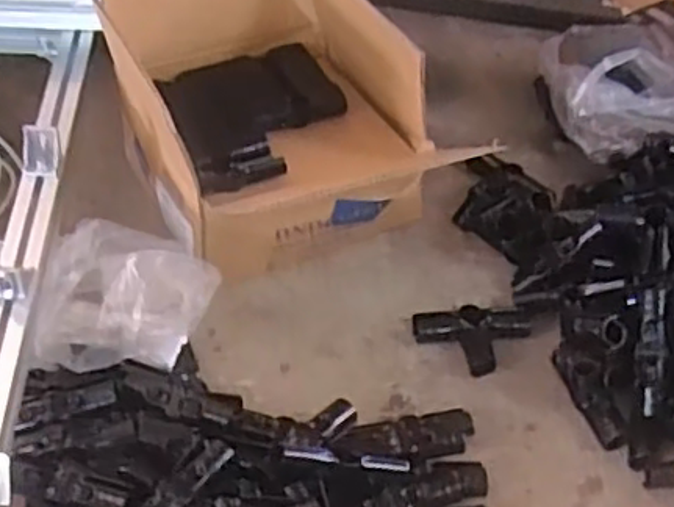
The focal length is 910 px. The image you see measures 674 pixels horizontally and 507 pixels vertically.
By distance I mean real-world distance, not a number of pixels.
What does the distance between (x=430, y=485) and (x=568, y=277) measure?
0.341 meters

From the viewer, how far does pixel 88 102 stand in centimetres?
123.0

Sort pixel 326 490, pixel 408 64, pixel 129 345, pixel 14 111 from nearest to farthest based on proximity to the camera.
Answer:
pixel 326 490 < pixel 129 345 < pixel 408 64 < pixel 14 111

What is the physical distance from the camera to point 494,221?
1158mm

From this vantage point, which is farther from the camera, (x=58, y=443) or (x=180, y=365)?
(x=180, y=365)

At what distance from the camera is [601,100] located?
50.33 inches

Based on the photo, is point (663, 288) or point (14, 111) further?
point (14, 111)

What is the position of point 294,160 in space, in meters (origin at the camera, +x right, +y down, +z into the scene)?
(-0.053, -0.116, 1.147)

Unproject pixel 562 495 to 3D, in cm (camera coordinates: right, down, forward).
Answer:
(23.0, 24.7, 92.2)

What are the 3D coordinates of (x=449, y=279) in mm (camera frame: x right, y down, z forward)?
(142, 33, 1154)

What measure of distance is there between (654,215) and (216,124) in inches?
21.78

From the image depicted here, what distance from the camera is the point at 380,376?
3.351 feet

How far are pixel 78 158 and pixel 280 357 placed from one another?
41.0cm

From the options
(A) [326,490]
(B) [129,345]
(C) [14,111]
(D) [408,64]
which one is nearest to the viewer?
(A) [326,490]

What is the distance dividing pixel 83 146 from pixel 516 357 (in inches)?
24.91

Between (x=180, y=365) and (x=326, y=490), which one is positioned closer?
(x=326, y=490)

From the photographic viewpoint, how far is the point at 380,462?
86.9cm

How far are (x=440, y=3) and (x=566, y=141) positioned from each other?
0.397 meters

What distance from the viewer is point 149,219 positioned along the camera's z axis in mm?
1229

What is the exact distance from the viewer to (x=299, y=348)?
3.452 ft

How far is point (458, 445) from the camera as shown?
0.907 metres

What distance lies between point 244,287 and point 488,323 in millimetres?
296

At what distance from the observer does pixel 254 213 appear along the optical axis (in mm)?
1047
